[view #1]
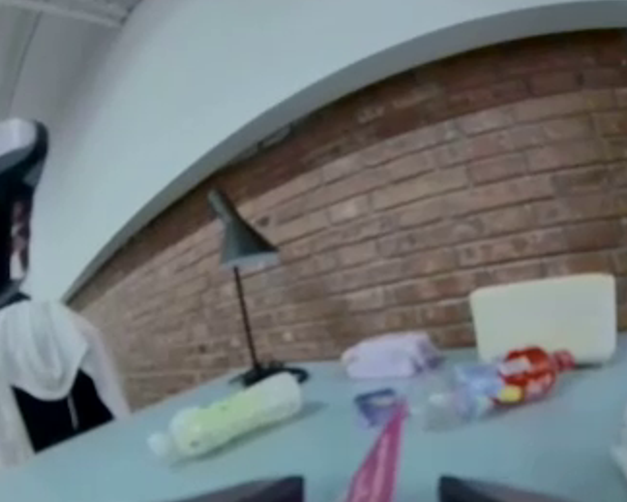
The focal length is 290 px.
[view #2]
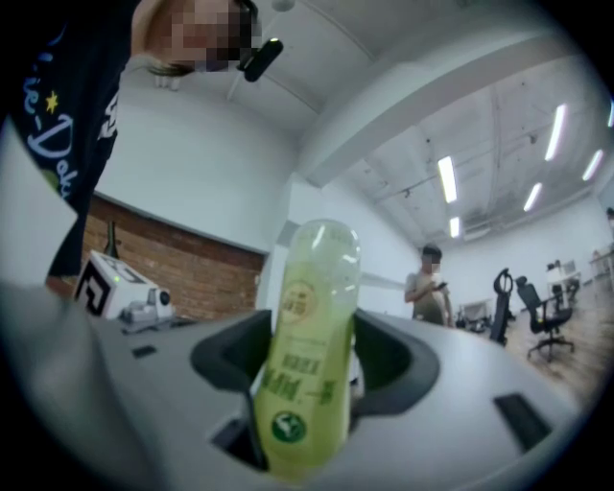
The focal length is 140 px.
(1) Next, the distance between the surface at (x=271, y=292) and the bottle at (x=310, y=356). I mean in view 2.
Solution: about 91.9 cm
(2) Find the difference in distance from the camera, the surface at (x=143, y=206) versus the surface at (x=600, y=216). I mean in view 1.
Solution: about 65.8 cm
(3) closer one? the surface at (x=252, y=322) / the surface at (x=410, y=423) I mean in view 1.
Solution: the surface at (x=410, y=423)
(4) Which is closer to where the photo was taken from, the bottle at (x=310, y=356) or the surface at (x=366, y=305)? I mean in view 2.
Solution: the bottle at (x=310, y=356)
